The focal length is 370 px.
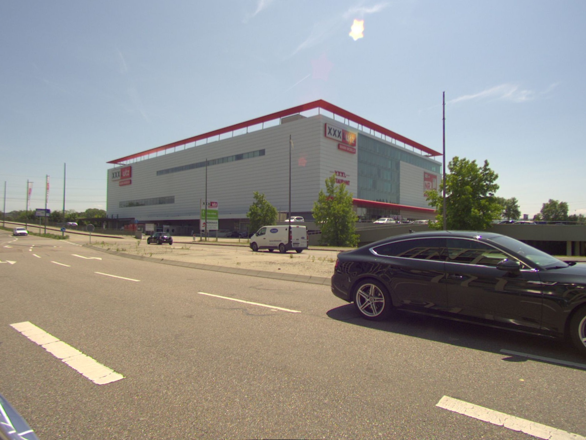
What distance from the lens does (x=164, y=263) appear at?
15.2 meters

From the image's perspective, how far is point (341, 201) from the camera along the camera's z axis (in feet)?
133

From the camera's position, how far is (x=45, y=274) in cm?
1165

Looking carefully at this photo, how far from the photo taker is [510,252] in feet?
15.3

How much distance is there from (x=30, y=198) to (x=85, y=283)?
85785mm

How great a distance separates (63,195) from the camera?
5590cm

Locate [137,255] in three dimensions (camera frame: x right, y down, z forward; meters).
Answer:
(-8.05, 1.76, 18.67)

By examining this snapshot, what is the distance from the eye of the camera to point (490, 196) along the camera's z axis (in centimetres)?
2911

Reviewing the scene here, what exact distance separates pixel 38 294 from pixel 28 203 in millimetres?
86845

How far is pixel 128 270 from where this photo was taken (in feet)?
41.7

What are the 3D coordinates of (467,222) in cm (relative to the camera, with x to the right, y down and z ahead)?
(1368, 22, 2901)

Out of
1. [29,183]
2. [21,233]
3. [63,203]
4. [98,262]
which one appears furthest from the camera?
[29,183]

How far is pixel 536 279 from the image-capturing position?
4296 millimetres

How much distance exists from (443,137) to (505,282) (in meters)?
25.1

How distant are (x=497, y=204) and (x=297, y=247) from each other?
1734 cm

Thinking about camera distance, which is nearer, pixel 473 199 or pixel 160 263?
pixel 160 263

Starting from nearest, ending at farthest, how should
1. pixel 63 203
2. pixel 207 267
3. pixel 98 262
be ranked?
pixel 207 267, pixel 98 262, pixel 63 203

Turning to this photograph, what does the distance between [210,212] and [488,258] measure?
159ft

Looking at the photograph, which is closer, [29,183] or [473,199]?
[473,199]

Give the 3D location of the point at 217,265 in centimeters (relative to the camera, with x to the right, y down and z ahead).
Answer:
(-271, 159, 1308)

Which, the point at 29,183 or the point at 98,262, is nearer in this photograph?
the point at 98,262

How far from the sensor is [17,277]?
35.3 ft

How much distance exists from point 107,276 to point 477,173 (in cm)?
2897
